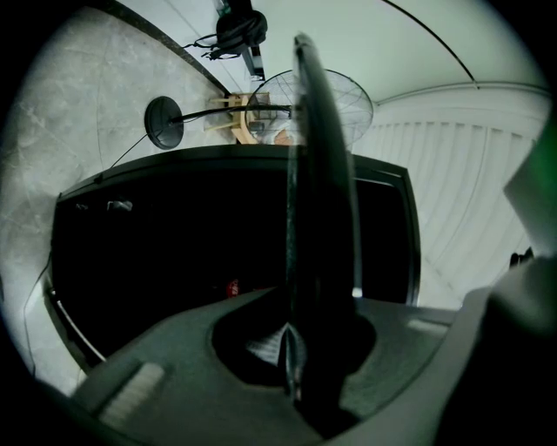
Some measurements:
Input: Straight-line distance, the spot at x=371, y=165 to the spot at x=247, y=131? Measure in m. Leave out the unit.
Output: 1.935
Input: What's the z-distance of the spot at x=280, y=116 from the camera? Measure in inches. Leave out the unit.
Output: 91.1
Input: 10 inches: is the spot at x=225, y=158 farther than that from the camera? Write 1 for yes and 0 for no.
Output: 0
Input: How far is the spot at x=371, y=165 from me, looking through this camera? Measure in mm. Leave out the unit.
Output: 142
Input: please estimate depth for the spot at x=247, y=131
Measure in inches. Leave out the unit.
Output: 61.5
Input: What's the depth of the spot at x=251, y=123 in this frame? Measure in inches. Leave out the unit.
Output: 63.8
